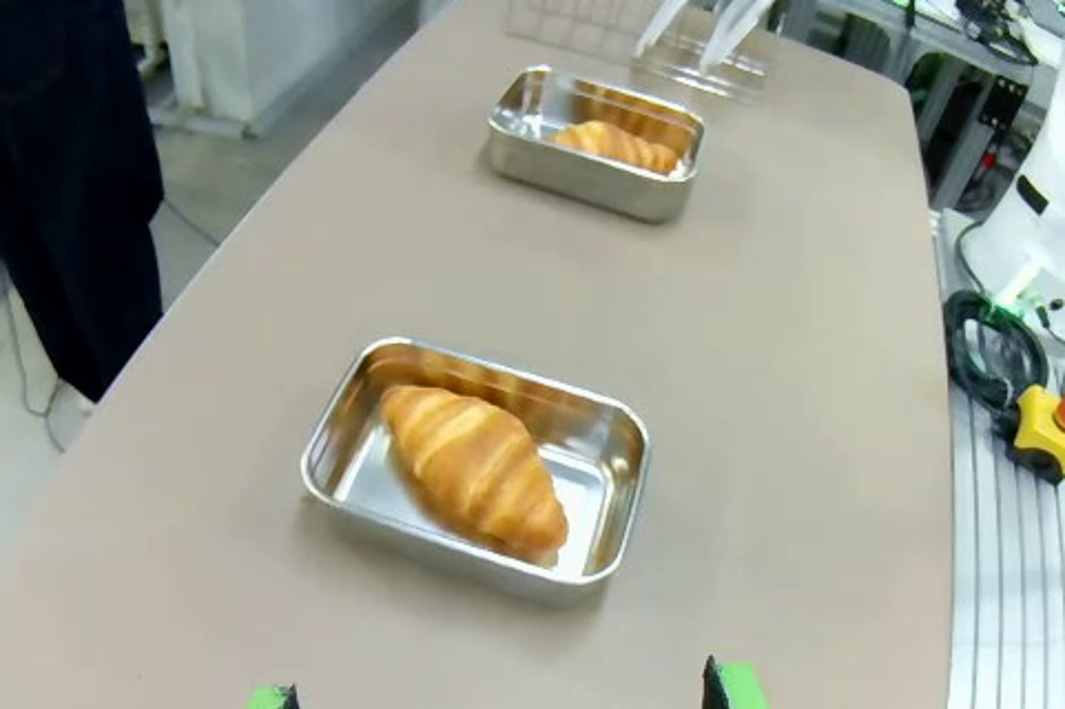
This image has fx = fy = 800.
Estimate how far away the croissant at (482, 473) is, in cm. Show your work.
Physical span ≈ 12.5 cm
Edges: (424, 389), (539, 554)
Apparent span = √((539 - 424)² + (554 - 389)²) = 201 px
Depth = focal length · physical span / apparent span = 800 · 12.5 / 201 = 49.8 cm
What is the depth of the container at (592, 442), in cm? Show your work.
Physical span ≈ 12.4 cm
Edges: (444, 562), (509, 369)
Apparent span = √((509 - 444)² + (562 - 369)²) = 204 px
Depth = focal length · physical span / apparent span = 800 · 12.4 / 204 = 48.6 cm
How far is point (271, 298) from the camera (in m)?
0.577
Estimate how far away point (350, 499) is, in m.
0.489
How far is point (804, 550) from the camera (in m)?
0.501
